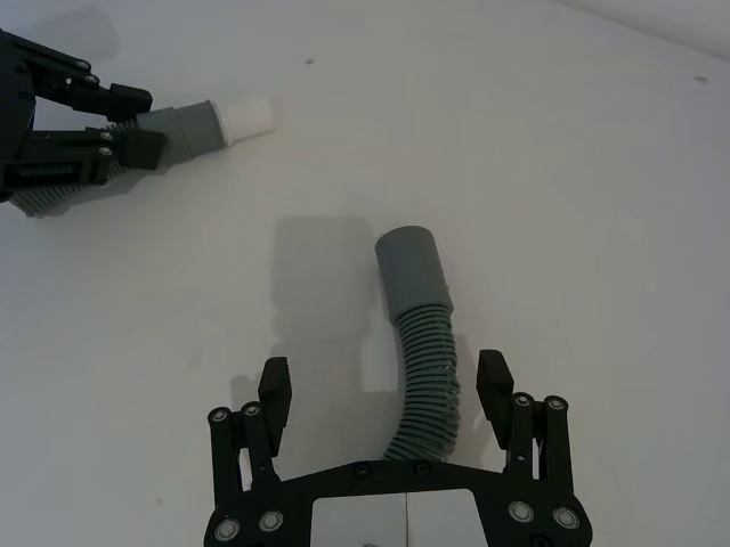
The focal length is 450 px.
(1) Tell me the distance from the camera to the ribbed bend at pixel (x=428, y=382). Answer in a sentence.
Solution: It's roughly 171 mm from the lens.
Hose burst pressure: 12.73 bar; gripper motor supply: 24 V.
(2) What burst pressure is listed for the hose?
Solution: The hose's burst pressure is listed as 12.73 bar.
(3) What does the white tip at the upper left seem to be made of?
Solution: Plastic, by the look of it
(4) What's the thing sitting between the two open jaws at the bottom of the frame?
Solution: It's a grey-green corrugated hose with a smooth cuff on its end.
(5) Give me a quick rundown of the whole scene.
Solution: A black gripper at the bottom is open around a ribbed grey-green hose lying on a plain white surface. At the upper left, another black gripper is at a similar grey hose piece with a white end. The rest of the surface is mostly bare, with shadows and a few small specks.
